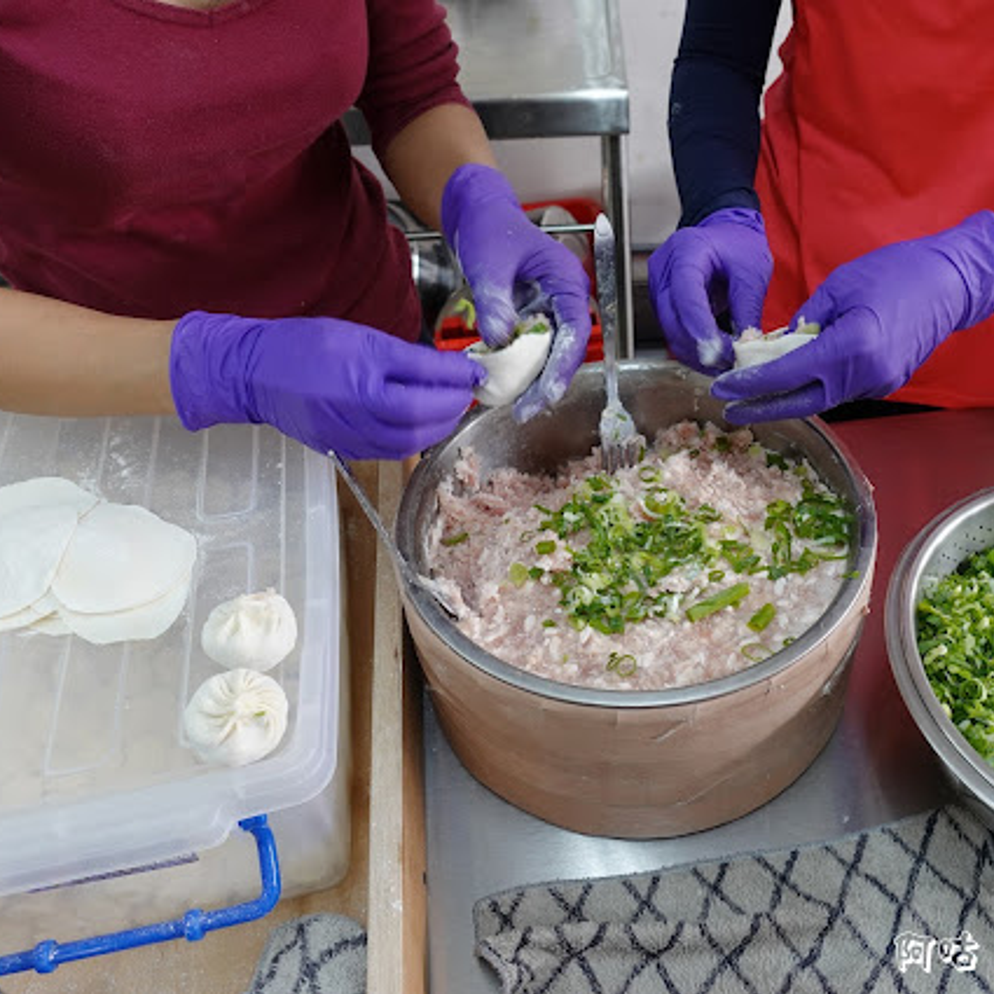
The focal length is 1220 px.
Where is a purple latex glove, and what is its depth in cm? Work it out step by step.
Pixel: (319, 382)
Endpoints: (171, 361), (468, 405)
Size in pixels = √((468 − 171)² + (405 − 361)²) = 300 px
Physical size ≈ 18.1 cm
Depth = focal length × physical size ÷ size in pixels = 1220 × 18.1 ÷ 300 = 73.6 cm
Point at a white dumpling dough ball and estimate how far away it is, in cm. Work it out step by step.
Pixel: (237, 716)
Endpoints: (188, 740), (284, 693)
Size in pixels = √((284 − 188)² + (740 − 693)²) = 107 px
Physical size ≈ 5.4 cm
Depth = focal length × physical size ÷ size in pixels = 1220 × 5.4 ÷ 107 = 61.6 cm
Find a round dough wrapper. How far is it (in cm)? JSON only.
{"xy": [5, 562], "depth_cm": 68.5}
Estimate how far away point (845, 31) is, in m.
0.960
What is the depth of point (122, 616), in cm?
67.7
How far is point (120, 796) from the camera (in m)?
0.608
